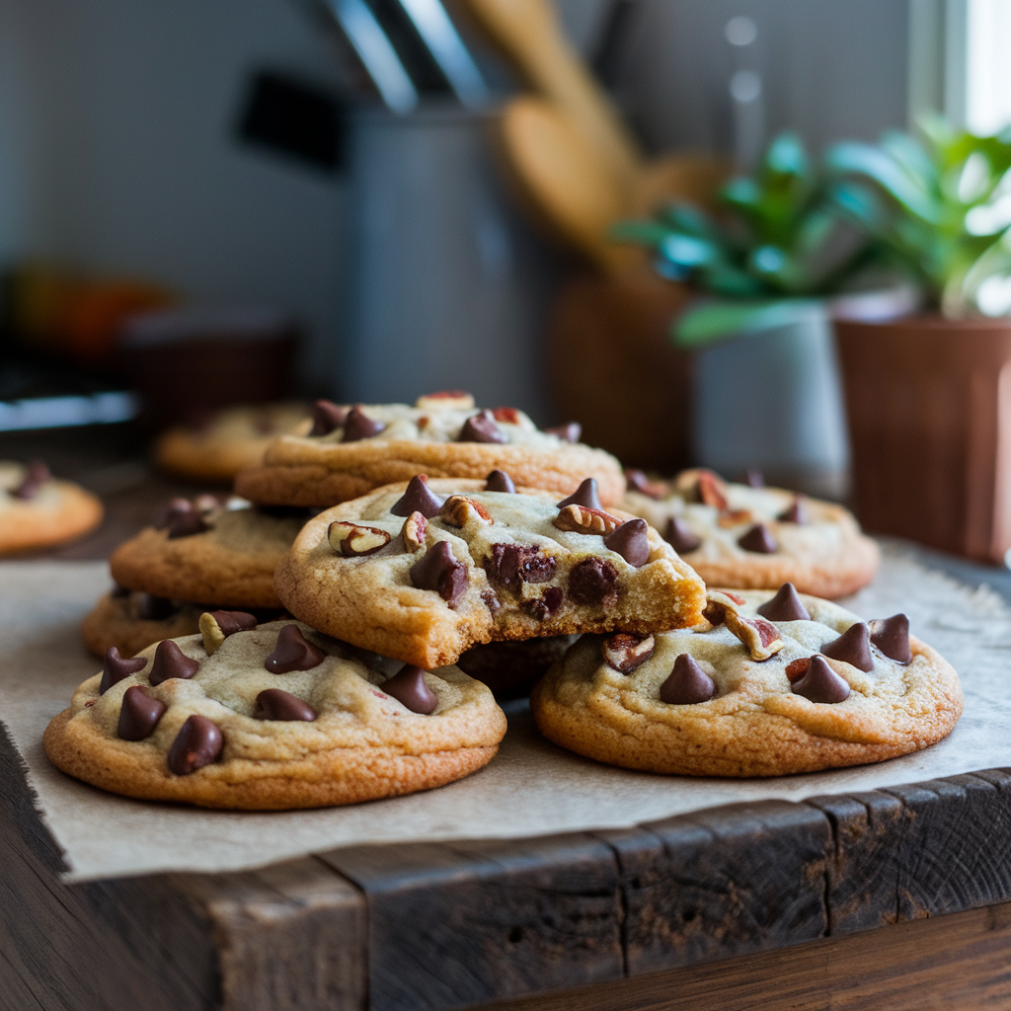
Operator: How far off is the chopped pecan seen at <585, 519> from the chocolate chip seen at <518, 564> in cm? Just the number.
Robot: 1.9
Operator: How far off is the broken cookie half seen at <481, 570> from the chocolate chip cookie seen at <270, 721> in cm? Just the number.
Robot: 5.0
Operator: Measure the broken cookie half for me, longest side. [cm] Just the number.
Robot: 8.1
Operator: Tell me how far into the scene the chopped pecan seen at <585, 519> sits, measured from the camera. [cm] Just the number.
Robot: 37.4
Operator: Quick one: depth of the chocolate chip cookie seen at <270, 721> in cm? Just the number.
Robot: 34.5
